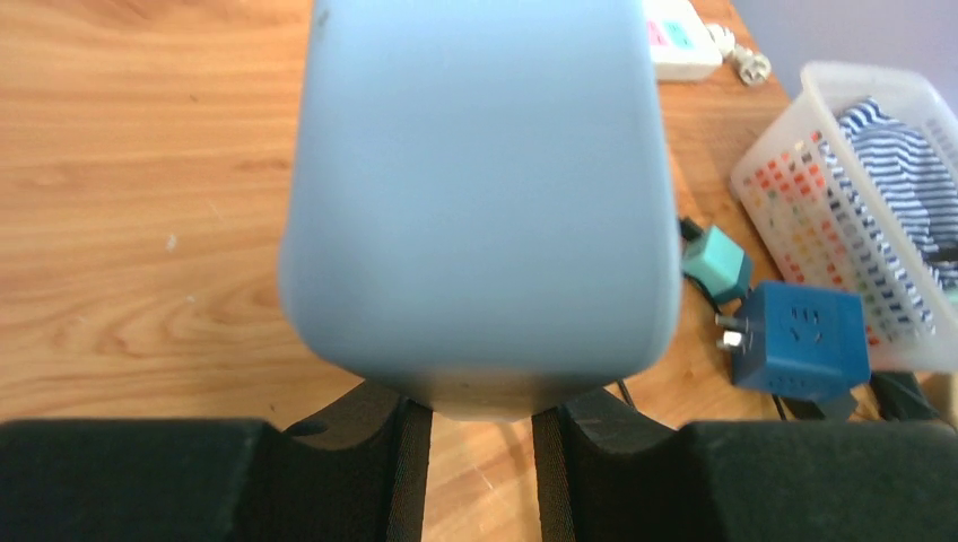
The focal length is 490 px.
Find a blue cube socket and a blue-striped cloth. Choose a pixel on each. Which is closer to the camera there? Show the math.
Blue cube socket: pixel (800, 358), depth: about 29.0 cm
Blue-striped cloth: pixel (903, 164), depth: about 51.8 cm
Comparison: 29.0 < 51.8
Answer: blue cube socket
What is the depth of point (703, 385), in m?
0.33
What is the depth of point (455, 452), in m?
0.23
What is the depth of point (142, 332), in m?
0.19
